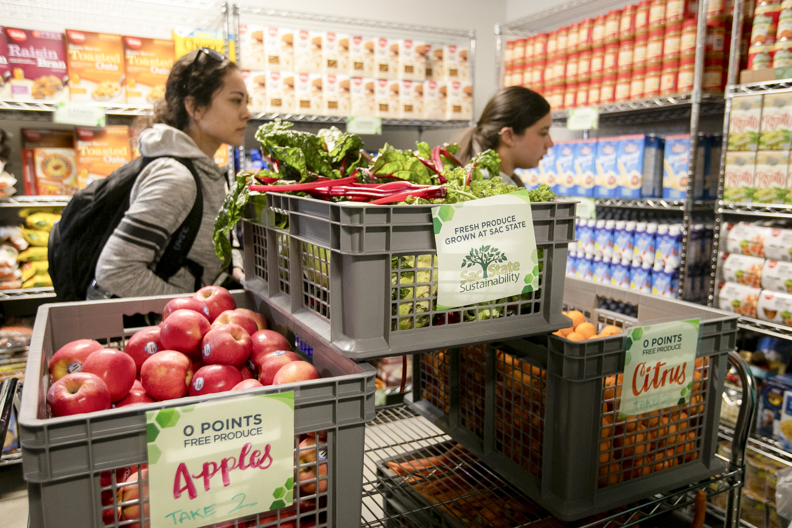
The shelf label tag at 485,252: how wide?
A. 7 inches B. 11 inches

A

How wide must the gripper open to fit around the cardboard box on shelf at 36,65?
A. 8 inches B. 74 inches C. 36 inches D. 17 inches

A

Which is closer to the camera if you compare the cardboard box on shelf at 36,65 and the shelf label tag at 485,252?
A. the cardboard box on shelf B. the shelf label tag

B

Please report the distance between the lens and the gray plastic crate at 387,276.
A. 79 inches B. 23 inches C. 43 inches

C

